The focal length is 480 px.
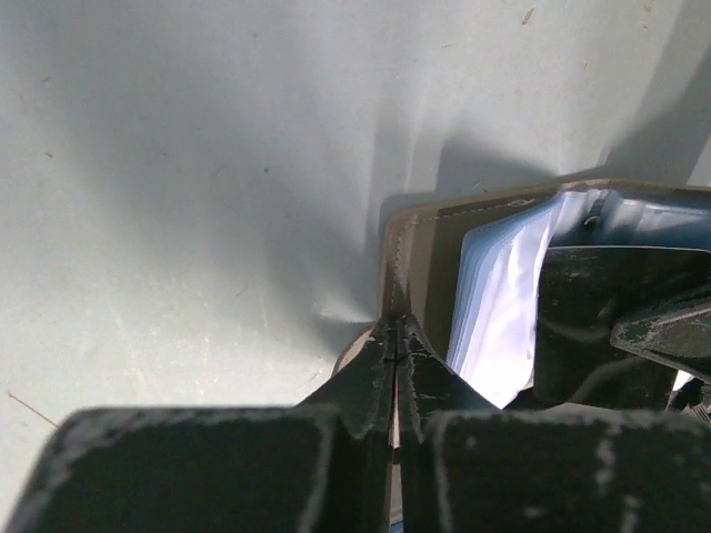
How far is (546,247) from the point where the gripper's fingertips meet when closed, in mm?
56

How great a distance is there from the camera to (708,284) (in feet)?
0.486

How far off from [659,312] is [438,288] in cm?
7.9

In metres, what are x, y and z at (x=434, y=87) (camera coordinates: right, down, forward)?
(0.019, -0.043, 0.112)

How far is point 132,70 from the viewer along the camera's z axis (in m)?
0.089

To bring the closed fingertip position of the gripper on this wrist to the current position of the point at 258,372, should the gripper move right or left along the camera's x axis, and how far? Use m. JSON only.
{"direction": "left", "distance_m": 0.042}

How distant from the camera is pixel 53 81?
86 millimetres

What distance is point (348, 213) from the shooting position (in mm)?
124

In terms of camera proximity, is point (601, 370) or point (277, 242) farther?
point (601, 370)

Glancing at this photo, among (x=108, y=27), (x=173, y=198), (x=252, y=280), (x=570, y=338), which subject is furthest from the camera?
(x=570, y=338)

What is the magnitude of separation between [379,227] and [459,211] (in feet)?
0.081

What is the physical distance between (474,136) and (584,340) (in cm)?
10.0

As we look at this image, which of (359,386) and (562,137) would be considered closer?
(359,386)

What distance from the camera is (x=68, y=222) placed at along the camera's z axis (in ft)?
0.332

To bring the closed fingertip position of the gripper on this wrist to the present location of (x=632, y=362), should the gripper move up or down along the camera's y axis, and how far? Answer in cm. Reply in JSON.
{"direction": "down", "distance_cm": 1.9}

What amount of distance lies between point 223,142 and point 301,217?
2.6 centimetres

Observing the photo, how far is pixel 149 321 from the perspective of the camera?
0.400ft

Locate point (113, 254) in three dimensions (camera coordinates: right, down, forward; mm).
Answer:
(-52, -2, 108)

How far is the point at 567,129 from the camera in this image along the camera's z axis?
135 mm

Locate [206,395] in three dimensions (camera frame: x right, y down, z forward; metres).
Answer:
(-0.043, 0.038, 0.144)

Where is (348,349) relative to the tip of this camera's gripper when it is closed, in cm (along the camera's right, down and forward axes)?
(-1.5, 0.8, 0.7)

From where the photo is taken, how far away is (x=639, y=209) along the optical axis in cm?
14.9

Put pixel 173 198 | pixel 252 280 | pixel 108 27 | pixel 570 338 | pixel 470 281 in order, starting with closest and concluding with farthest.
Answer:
pixel 108 27 < pixel 173 198 < pixel 252 280 < pixel 470 281 < pixel 570 338

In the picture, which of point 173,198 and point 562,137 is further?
point 562,137

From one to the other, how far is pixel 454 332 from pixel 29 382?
0.119 m

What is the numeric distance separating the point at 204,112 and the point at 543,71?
84 millimetres

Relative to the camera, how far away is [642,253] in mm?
154
